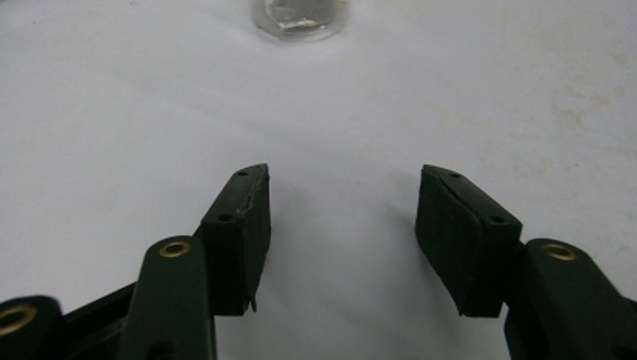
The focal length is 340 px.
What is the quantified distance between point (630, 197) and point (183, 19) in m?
0.20

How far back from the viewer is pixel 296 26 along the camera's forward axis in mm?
160

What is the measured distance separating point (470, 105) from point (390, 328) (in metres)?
0.09

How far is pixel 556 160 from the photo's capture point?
12.4cm

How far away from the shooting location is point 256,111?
0.13 meters

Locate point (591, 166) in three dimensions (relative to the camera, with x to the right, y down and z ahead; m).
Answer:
(0.100, -0.005, 0.122)

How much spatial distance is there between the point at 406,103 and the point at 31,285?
0.14 meters

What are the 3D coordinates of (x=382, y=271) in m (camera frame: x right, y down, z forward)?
(0.020, 0.028, 0.103)

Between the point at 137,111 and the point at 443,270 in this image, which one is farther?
the point at 137,111

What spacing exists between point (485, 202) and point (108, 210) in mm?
115

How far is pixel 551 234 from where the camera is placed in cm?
10.9

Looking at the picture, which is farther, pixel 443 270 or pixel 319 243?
pixel 319 243

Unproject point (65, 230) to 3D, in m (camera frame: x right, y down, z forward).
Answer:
(-0.083, 0.016, 0.108)

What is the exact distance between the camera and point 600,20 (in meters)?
0.17

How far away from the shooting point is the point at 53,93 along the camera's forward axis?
5.46 inches

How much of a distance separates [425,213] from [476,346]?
0.132 feet

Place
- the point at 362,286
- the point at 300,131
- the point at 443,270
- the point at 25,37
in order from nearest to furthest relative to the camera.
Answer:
1. the point at 443,270
2. the point at 362,286
3. the point at 300,131
4. the point at 25,37

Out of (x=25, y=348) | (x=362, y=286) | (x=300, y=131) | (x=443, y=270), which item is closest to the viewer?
(x=25, y=348)

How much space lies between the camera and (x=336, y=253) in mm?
106

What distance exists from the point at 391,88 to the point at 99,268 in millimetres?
125

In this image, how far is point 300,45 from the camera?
154 mm

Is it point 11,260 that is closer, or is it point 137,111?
point 11,260

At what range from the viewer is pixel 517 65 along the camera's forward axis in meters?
0.15
